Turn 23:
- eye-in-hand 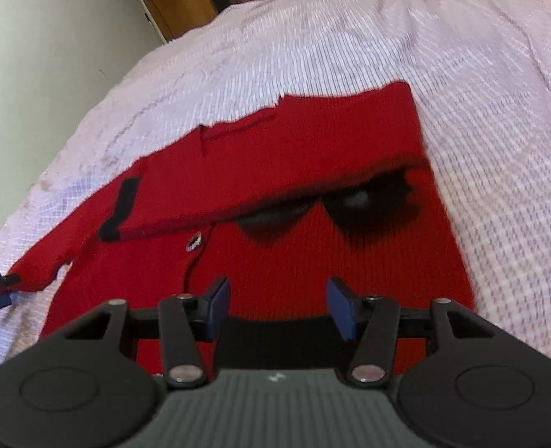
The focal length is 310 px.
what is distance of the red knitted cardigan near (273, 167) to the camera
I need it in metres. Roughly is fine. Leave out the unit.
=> 0.30
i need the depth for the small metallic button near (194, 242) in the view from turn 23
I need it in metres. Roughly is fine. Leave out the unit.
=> 0.29
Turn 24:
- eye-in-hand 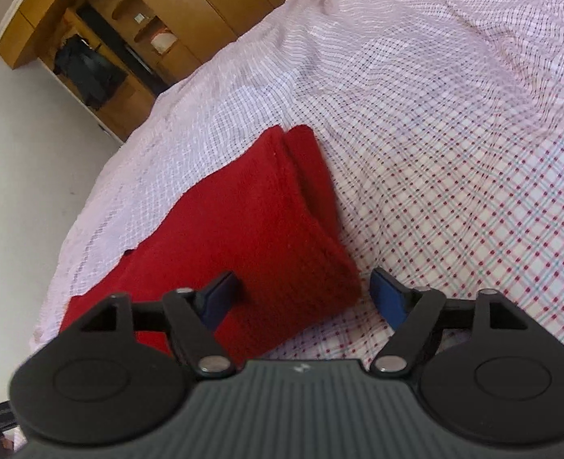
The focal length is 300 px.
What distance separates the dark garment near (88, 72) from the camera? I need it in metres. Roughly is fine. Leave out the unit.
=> 2.06
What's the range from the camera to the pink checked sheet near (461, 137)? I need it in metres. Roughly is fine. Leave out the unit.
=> 0.14
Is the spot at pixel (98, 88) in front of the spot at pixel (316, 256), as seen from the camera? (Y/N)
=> N.
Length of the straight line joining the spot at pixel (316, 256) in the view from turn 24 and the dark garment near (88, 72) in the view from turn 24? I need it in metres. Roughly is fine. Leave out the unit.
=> 3.03
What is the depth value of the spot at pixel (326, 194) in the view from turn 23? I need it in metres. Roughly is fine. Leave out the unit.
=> 0.26
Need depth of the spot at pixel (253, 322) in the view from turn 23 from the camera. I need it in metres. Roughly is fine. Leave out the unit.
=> 0.21
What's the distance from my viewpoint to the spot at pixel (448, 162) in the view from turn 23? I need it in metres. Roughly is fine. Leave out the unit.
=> 0.23
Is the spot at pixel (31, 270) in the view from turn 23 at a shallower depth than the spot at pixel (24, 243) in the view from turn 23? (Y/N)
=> Y.
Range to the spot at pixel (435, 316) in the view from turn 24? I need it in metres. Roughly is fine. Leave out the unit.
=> 0.07
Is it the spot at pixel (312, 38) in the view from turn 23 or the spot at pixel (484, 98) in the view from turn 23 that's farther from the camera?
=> spot at pixel (312, 38) in the view from turn 23
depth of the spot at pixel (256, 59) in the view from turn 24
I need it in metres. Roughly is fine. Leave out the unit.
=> 0.52
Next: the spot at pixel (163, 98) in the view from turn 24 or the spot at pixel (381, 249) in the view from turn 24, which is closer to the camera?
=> spot at pixel (381, 249) in the view from turn 24
